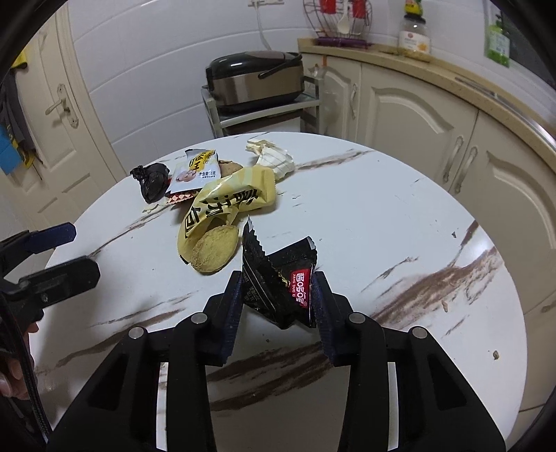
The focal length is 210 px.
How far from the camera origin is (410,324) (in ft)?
0.36

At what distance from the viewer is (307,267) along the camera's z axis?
12.4 cm

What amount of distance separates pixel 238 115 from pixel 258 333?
740 mm

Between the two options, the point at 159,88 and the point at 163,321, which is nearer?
the point at 163,321

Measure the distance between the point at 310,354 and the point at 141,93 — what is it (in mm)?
1081

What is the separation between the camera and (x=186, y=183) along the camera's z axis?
0.569ft

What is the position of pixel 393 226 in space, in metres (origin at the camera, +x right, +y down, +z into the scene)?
(0.100, 0.002, 0.162)

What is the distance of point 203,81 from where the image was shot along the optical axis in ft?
2.55

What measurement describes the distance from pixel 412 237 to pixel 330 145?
0.16m

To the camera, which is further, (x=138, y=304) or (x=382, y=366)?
(x=138, y=304)

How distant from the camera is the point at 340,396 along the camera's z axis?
8.9 centimetres

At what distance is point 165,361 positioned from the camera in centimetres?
6.2

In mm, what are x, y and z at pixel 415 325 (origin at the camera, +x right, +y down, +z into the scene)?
(91, 66, 107)

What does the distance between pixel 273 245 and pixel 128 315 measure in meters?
0.14

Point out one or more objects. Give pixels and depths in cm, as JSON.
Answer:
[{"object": "crumpled cream paper wrapper", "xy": [271, 158], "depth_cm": 19.8}, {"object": "red label", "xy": [300, 286], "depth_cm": 11.7}, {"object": "round tan biscuit", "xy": [215, 249], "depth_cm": 15.2}]

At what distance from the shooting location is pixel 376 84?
0.53 metres

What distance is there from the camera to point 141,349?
0.05 metres

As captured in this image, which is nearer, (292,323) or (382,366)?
(382,366)
